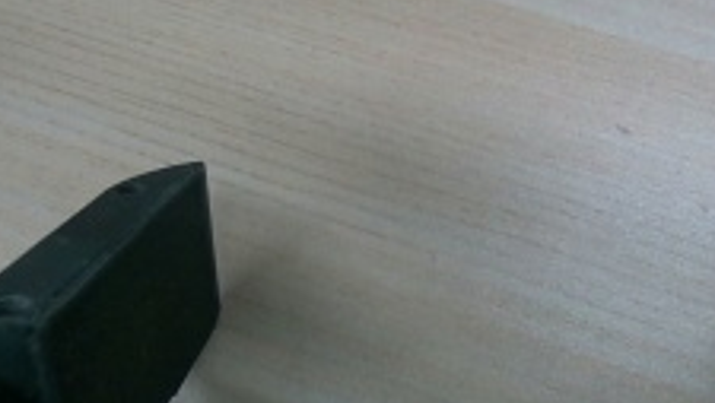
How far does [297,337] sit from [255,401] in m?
0.01

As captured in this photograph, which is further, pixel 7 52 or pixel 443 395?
pixel 7 52

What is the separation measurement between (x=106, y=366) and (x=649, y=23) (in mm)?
139

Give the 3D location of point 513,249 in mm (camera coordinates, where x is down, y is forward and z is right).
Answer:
(10, 139, 32)

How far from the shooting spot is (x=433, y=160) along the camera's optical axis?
0.489 ft

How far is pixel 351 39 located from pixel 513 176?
0.05 metres

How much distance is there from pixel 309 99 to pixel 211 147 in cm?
2.4

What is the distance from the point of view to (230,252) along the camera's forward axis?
14.1cm

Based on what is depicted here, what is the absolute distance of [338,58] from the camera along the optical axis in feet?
0.54

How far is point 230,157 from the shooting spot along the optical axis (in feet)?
0.51

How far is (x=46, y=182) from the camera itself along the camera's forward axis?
0.15 meters

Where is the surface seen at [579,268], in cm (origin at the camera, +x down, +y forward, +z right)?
(1.3, 13.5, 4.5)

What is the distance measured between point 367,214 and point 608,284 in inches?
2.01

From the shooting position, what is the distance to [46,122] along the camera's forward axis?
0.541 feet

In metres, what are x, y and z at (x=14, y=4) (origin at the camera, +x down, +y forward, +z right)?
(-0.050, 0.182, -0.085)

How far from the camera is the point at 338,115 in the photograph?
0.513 ft

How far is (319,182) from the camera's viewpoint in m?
0.15

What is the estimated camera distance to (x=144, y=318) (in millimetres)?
82

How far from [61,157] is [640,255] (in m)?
0.12
